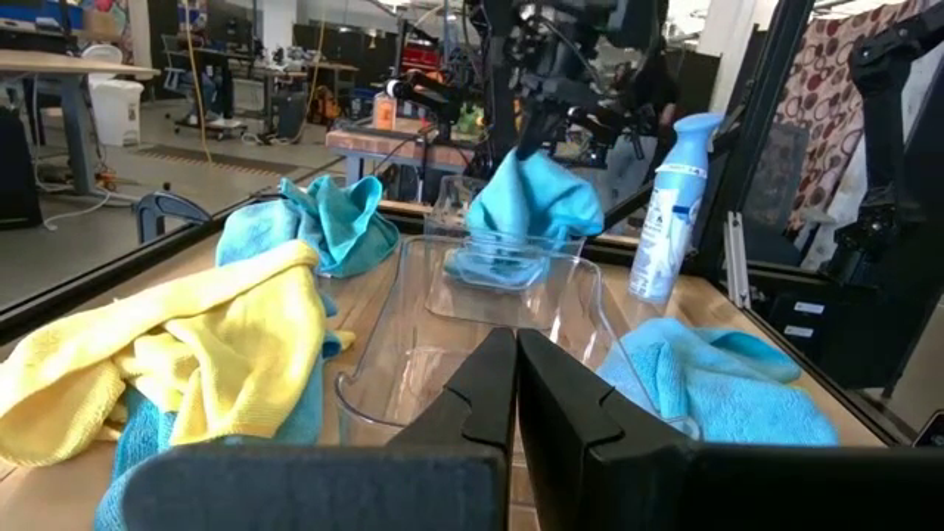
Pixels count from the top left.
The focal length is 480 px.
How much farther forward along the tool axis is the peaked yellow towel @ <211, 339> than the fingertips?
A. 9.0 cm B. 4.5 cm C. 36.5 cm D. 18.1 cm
D
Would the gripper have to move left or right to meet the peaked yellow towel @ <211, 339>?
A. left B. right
A
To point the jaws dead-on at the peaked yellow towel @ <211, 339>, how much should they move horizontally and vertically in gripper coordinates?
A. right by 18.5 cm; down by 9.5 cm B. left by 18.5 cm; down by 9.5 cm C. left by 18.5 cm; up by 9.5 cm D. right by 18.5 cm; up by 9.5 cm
B
